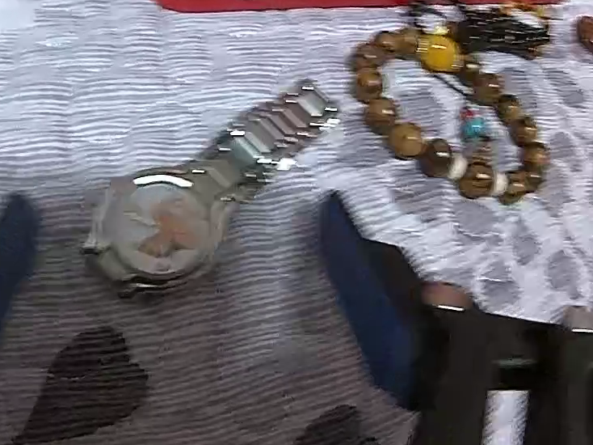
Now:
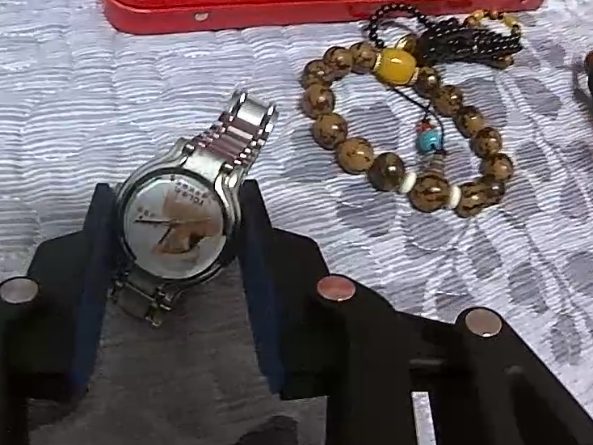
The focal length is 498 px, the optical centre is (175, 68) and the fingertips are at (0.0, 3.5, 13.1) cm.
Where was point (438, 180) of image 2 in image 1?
[484, 167]
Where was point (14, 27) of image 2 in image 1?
[50, 1]
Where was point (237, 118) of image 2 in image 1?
[294, 99]
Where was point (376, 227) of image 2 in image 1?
[427, 213]
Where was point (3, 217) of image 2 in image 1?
[51, 204]
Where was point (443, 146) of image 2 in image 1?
[485, 133]
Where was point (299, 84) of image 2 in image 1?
[347, 67]
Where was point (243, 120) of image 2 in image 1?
[301, 100]
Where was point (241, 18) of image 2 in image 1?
out of view
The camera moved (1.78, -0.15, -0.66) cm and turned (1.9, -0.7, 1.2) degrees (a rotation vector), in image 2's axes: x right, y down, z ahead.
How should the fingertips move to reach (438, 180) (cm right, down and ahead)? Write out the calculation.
Same point in image 1: (484, 167)
Lens distortion: too large to triangulate
Depth by eye ≈ 13.7 cm
Right of the camera ≈ 8.2 cm
Down from the camera ≈ 3.5 cm
From the fingertips = (right, down, depth) − fingertips = (8.2, 3.5, 13.7) − (0.0, 3.5, 13.1) = (8.2, 0.0, 0.6) cm
Would the fingertips close on that exact spot? no
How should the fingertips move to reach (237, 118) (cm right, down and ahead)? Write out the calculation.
Same point in image 1: (294, 99)
Lens distortion: small
Corrected for the turn = (294, 99) rotated by (-1.9, 0.7, -1.2) degrees = (302, 113)
Disparity in x = 302 − 237 = 65 px
Pixels from centre = 302 − 175 = 127 px
Depth = (focal length × move right − pixels from centre × move ahead) ÷ disparity = (498 × 1.78 − 127 × (-0.66)) ÷ 65 = (886.44 − (-83.82)) ÷ 65 = 970.26 ÷ 65 = 14.9 cm
Right of the camera = (x − centre x) × depth ÷ focal length = (237 − 175) × 14.9 ÷ 498 = 1.9 cm
Down from the camera = (y − centre y) × depth ÷ focal length = (118 − 68) × 14.9 ÷ 498 = 1.5 cm
From the fingertips = (right, down, depth) − fingertips = (1.9, 1.5, 14.9) − (0.0, 3.5, 13.1) = (1.9, -2.0, 1.8) cm
Would the fingertips close on that exact spot? no
